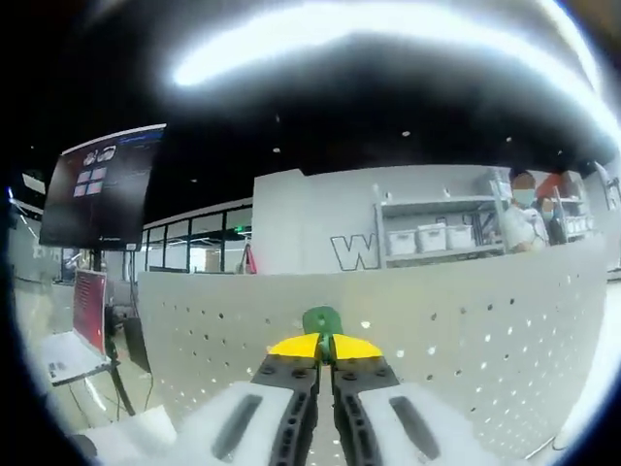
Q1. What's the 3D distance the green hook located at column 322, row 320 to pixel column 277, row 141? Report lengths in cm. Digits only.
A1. 256

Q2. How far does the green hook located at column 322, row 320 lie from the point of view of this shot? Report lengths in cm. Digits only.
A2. 12

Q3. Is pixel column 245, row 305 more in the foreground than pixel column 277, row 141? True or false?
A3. true

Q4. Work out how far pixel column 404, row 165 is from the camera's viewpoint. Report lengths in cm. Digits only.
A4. 271

